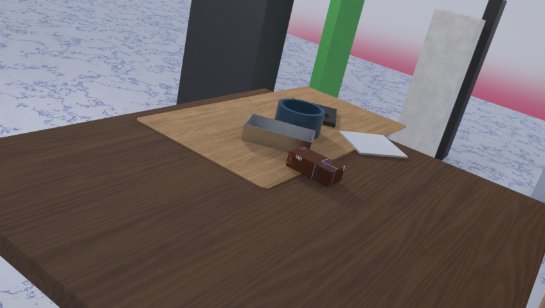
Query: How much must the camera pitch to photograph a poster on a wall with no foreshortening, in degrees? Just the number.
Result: 23
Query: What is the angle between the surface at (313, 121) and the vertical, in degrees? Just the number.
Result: 0
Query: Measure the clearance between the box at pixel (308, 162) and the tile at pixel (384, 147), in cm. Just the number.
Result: 14.0
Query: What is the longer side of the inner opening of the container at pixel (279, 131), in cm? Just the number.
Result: 11.7
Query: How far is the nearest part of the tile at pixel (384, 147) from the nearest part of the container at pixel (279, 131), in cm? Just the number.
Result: 8.9
